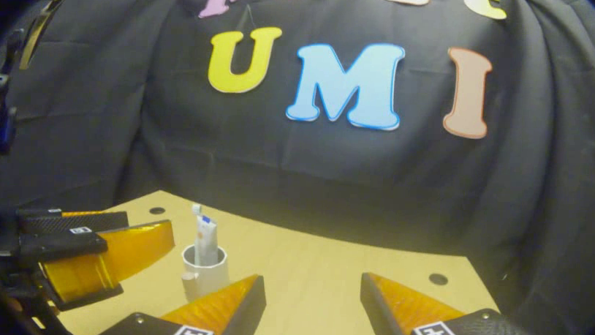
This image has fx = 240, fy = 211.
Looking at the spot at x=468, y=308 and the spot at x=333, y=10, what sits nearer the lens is the spot at x=468, y=308.
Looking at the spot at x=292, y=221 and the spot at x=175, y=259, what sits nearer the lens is the spot at x=175, y=259.
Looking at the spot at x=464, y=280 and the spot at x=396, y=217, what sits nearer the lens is the spot at x=464, y=280.
